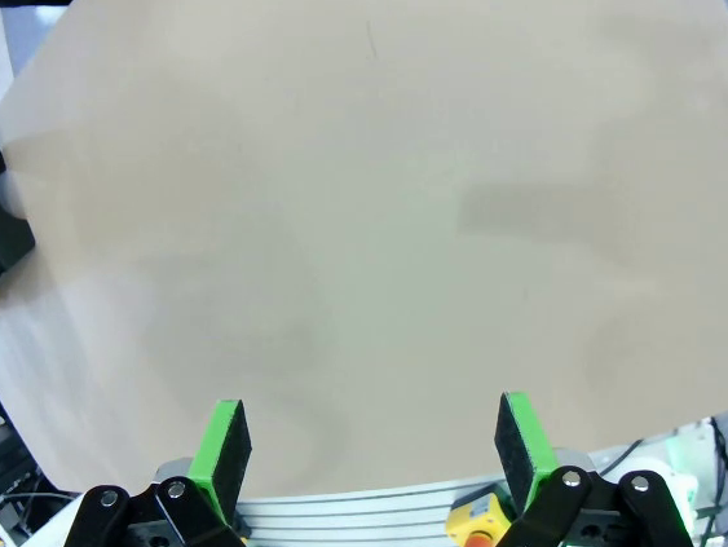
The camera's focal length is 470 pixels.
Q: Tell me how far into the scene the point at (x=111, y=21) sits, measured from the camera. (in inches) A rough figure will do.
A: Its depth is about 14 in.
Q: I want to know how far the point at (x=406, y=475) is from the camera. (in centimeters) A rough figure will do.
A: That's 41 cm.
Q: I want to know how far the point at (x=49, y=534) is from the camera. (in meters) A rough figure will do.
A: The depth is 1.49 m.
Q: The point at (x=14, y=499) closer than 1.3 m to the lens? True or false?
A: False.
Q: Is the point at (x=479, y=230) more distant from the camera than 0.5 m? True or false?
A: False.
